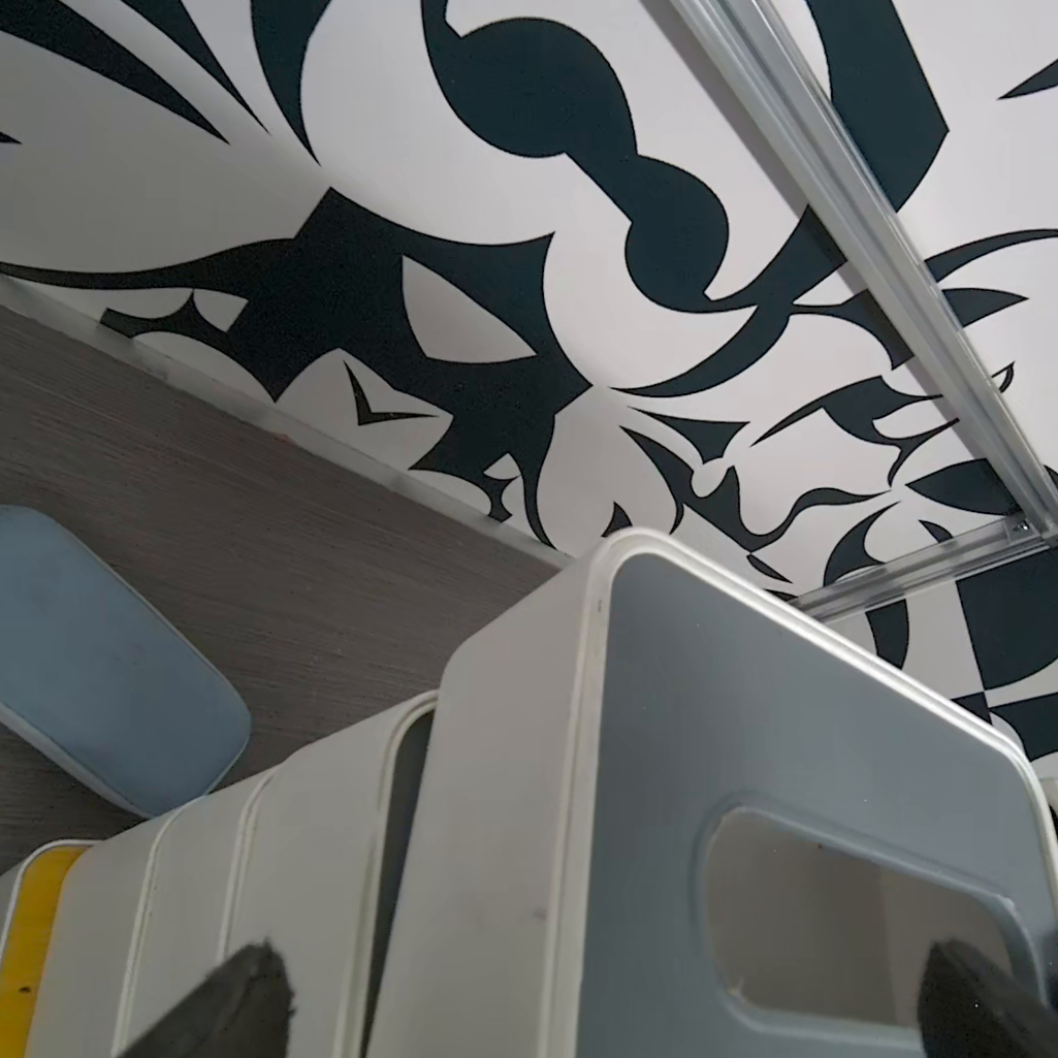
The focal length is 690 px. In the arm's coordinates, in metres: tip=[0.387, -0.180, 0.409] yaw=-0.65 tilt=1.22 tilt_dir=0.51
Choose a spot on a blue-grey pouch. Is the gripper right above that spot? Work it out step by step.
Blue-grey pouch: pixel (67, 652)
Where the gripper would land: (503, 996)
Error right in the picture ≈ -0.029 m
Error up in the picture ≈ 0.162 m
Picture right, in the arm's axes = (cos(yaw), sin(yaw)) = (cos(-0.65), sin(-0.65)) = (0.796, -0.605)
Picture up, in the arm's axes = (-sin(yaw), cos(yaw)) = (0.605, 0.796)
Move = error right × picture right + error up × picture up = -0.029 × (0.796, -0.605) + 0.162 × (0.605, 0.796) = (0.075, 0.146) m
New position = tip + move = (0.387, -0.180) + (0.075, 0.146) = (0.462, -0.034) m
Distance to move = √(0.075² + 0.146²) = 0.164 m
Lined up (within 0.02 m)? 0.164 ≥ 0.02, so no
